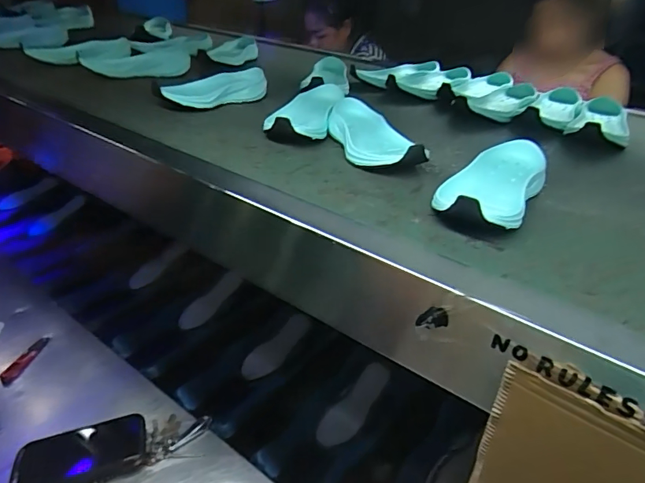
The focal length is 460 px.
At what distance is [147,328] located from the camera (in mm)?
938

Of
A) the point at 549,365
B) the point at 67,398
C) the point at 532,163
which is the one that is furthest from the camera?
the point at 67,398

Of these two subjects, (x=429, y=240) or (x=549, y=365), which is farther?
(x=429, y=240)

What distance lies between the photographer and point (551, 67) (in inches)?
49.61

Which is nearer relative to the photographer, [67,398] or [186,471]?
[186,471]

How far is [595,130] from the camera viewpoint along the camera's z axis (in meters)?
0.624

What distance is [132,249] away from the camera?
113.9 cm

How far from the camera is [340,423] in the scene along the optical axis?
29.71 inches

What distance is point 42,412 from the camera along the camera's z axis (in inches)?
28.30

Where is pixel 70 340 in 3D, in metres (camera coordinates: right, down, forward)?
(-0.450, 0.176, 0.820)

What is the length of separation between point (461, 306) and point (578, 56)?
117.9cm

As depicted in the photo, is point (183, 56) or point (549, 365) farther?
point (183, 56)

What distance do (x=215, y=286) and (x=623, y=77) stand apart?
1195 mm

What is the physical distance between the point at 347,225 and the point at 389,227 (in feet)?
0.127

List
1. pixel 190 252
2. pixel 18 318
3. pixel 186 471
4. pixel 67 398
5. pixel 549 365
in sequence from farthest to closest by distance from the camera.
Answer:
pixel 190 252
pixel 18 318
pixel 67 398
pixel 186 471
pixel 549 365

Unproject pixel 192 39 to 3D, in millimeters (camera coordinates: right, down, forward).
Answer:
(-297, -460, 1046)

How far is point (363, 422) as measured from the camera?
74.7cm

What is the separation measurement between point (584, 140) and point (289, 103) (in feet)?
1.355

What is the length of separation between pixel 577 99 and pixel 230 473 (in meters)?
0.809

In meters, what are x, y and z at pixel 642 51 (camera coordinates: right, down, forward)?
(0.823, -0.487, 1.180)

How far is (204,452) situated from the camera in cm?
65.9

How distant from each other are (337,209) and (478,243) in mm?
133

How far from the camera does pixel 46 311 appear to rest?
895 mm
